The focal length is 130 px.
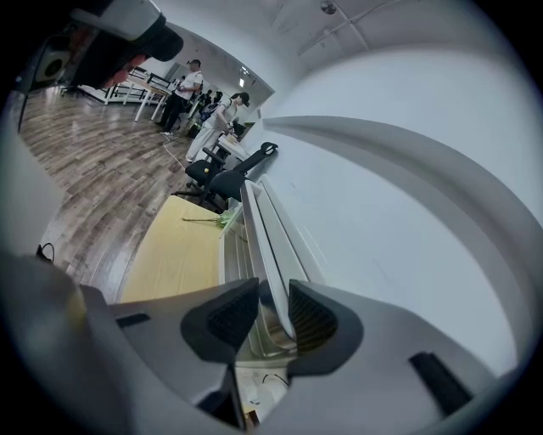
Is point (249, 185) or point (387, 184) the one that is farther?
point (387, 184)

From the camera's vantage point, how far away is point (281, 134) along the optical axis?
1.605 metres

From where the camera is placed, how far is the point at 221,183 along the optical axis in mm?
887

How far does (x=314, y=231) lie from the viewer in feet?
2.143

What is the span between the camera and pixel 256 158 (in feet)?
4.402

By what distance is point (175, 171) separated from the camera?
1621mm

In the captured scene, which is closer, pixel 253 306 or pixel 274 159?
pixel 253 306

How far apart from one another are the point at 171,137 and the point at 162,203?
242.3cm

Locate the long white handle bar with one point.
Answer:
[264,254]

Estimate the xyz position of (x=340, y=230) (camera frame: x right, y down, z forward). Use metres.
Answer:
(0.302, 0.060, 0.551)

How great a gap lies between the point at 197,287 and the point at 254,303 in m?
0.254

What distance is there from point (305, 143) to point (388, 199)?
90.5 cm

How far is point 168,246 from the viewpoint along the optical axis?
0.909 feet

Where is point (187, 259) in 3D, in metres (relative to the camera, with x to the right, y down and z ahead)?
(-0.232, 0.111, 0.292)

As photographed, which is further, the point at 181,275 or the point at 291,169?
the point at 291,169

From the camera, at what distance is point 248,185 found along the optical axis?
23.7 centimetres

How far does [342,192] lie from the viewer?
619 mm

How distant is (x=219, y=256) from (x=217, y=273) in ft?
0.170
